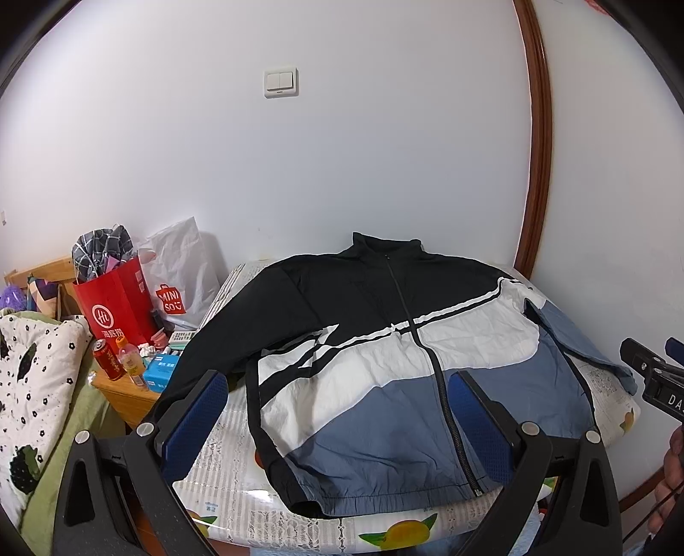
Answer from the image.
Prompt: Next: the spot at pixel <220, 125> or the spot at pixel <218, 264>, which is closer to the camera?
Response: the spot at pixel <220, 125>

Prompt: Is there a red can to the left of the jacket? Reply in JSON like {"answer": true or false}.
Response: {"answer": true}

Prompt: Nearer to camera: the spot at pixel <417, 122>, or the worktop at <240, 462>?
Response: the worktop at <240, 462>

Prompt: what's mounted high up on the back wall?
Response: a white light switch

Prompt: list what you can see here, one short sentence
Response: A jacket spread on a table with a fruit-print cover, a red bag, a white plastic bag, a can, a bottle, a blue box, spotted bedding, a wall switch and black gripper jaws.

